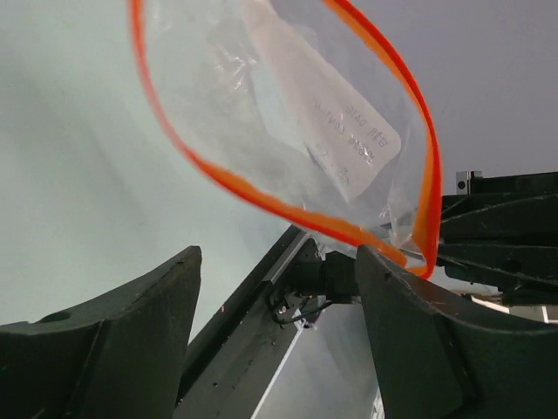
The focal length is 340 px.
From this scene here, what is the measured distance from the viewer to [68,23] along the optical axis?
0.357 metres

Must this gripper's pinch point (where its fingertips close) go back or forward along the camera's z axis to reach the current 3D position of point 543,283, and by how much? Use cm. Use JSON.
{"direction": "forward", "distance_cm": 3.9}

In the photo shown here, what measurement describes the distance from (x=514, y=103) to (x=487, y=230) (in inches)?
23.01

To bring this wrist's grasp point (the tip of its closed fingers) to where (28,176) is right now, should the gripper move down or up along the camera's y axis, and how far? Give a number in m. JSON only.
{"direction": "up", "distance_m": 0.045}

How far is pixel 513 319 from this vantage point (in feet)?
0.224

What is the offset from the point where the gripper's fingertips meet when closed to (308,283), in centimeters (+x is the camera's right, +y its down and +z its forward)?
(4.5, 11.5, 45.0)

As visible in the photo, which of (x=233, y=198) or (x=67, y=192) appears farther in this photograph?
(x=233, y=198)

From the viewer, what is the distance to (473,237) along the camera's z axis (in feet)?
0.653

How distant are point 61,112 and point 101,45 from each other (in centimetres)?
10.2

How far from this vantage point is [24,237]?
0.963 feet

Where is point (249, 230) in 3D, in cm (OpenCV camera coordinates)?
(-5.5, 3.8, 55.9)

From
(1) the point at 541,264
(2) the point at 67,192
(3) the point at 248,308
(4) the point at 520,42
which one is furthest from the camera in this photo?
(4) the point at 520,42

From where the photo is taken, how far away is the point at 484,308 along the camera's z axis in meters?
0.080

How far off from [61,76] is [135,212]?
0.156 metres

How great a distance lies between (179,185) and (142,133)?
3.04 inches

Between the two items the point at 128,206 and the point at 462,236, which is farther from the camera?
the point at 128,206

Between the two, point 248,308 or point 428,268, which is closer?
point 428,268

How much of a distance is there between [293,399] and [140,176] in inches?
17.48

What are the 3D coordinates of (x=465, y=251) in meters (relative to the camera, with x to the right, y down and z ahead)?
(0.107, 0.026, 0.200)

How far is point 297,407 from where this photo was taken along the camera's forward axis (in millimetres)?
584

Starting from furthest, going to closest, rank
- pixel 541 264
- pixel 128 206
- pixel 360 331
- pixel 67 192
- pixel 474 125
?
pixel 360 331 > pixel 474 125 > pixel 128 206 > pixel 67 192 > pixel 541 264

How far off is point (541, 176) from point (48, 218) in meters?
0.382

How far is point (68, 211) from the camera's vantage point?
32.7cm

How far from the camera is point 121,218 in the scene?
0.372m

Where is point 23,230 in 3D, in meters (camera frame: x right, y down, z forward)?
(-0.227, 0.020, 0.294)

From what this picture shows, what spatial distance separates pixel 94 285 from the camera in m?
0.337

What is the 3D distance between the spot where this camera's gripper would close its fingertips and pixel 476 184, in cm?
15.2
